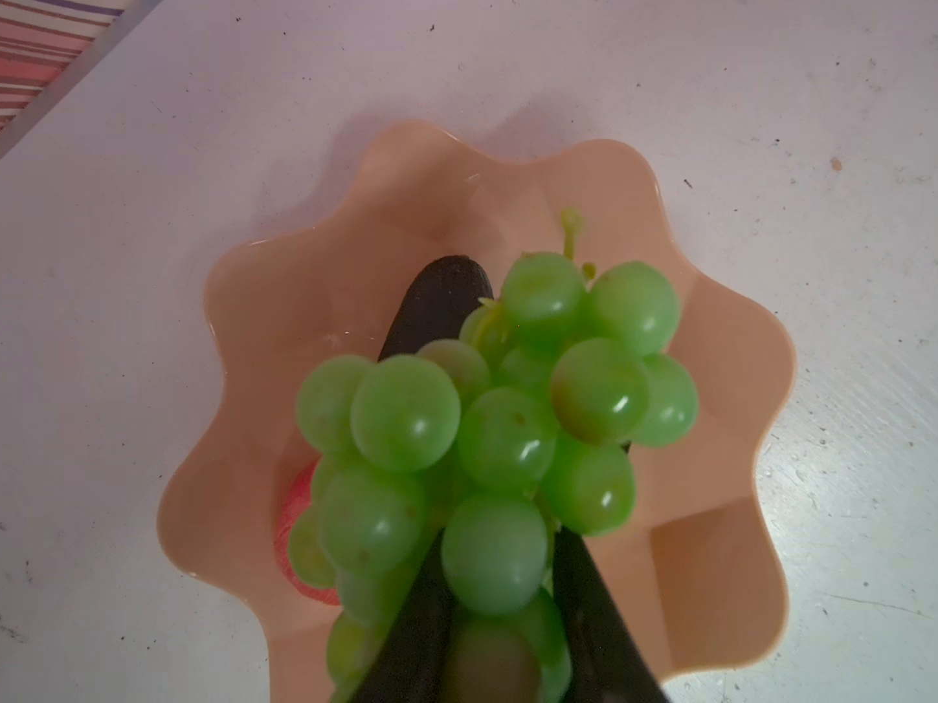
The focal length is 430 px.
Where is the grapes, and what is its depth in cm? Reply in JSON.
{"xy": [503, 425], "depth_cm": 7.7}
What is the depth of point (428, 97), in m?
0.264
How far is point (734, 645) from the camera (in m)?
0.167
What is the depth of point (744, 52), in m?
0.259
